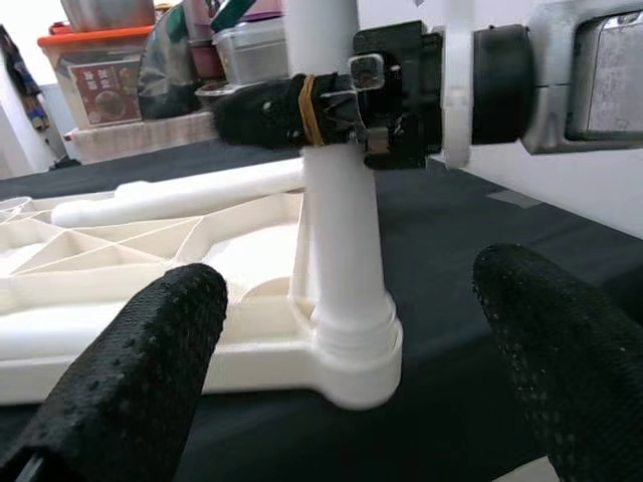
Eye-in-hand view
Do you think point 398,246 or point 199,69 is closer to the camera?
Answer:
point 398,246
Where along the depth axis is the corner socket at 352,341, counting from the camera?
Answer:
8.7in
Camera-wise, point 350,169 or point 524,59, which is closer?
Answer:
point 524,59
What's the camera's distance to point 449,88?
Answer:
5.9in
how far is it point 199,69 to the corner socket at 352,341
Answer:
46.1in
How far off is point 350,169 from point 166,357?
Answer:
5.4in
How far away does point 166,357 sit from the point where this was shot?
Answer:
2.7in
